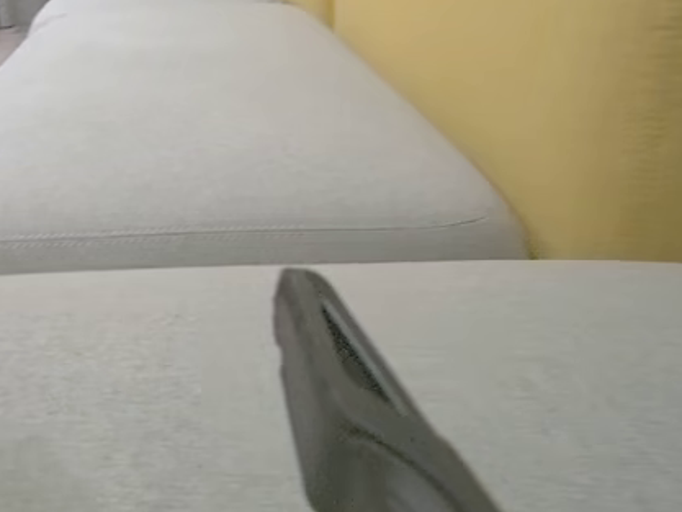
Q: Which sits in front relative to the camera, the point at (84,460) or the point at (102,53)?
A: point at (84,460)
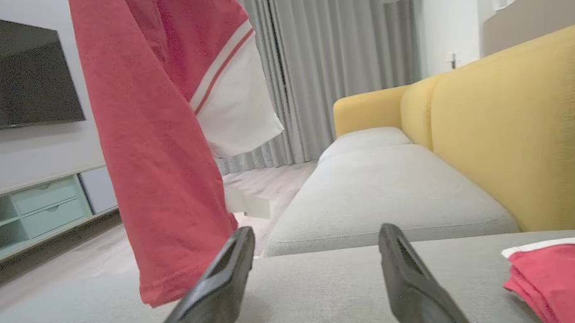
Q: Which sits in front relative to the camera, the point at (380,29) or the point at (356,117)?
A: point at (356,117)
